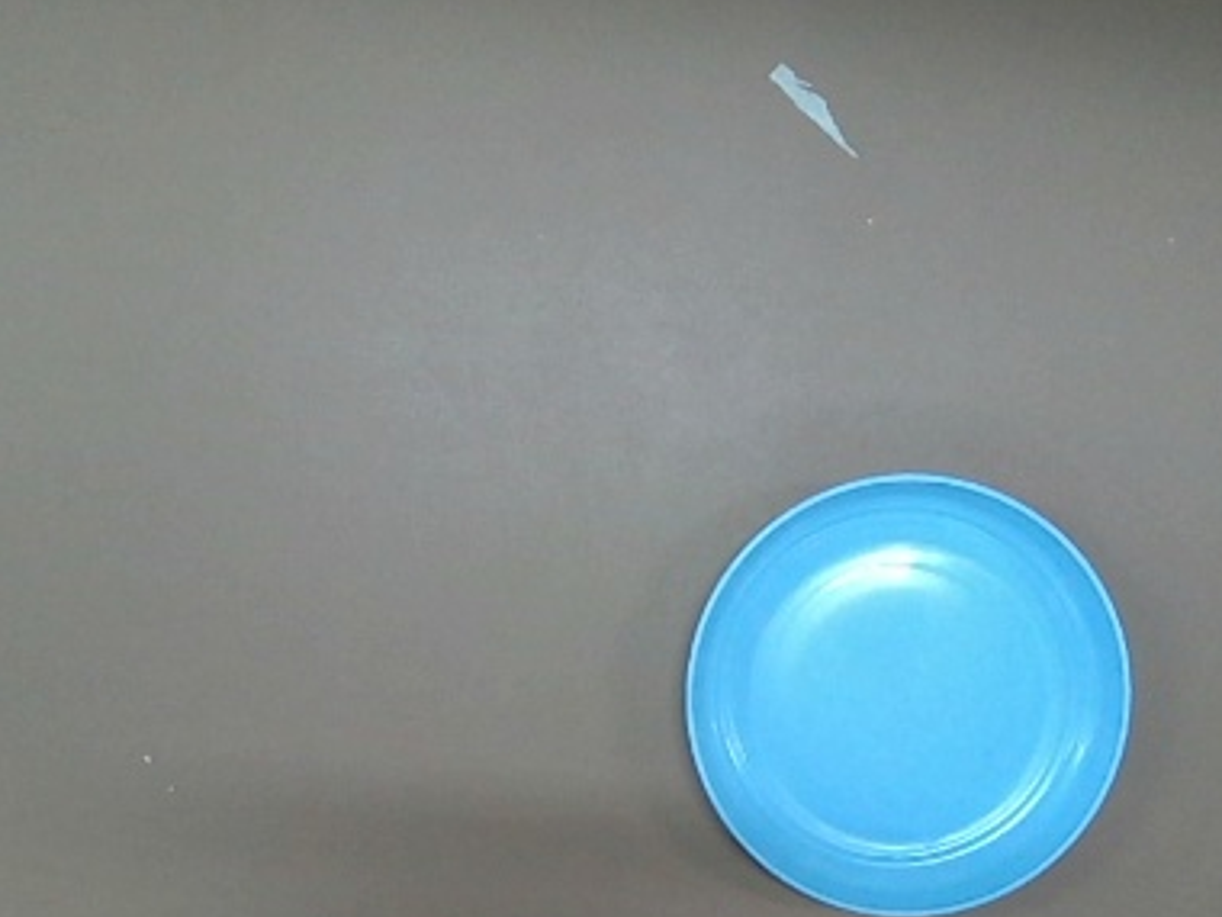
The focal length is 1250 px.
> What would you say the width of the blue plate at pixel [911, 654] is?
Around 7.7 in
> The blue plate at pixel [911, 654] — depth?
Around 22.2 in
